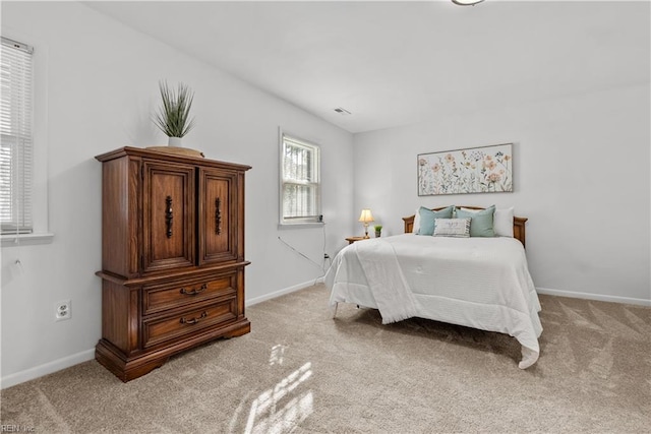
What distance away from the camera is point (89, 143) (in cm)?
220

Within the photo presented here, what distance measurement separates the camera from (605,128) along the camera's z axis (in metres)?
3.69

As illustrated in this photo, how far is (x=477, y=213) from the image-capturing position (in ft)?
12.9

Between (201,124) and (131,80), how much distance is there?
25.5 inches

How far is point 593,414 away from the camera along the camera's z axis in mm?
1582

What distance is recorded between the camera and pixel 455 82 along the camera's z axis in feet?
11.4

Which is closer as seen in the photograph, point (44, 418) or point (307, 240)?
point (44, 418)

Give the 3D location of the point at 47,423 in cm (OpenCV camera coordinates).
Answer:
(-133, 99, 152)

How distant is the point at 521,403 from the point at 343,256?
1708mm

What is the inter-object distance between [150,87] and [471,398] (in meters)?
3.12

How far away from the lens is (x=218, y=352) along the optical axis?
2305 mm

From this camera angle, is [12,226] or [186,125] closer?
[12,226]

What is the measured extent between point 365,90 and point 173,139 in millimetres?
2250

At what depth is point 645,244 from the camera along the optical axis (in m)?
3.52

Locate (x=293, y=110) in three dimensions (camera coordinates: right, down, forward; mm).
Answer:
(-416, -1386, 4113)

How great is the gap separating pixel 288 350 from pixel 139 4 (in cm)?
266

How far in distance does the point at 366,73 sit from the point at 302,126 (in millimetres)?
1308

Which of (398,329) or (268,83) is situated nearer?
(398,329)

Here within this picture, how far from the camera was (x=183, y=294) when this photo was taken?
2254 mm

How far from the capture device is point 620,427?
4.86ft

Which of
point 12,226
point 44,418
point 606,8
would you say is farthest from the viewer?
point 606,8

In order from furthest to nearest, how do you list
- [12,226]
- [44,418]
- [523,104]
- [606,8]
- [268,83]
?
[523,104] > [268,83] > [606,8] > [12,226] > [44,418]

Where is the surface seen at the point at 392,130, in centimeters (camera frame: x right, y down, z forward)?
(109, -142, 520)
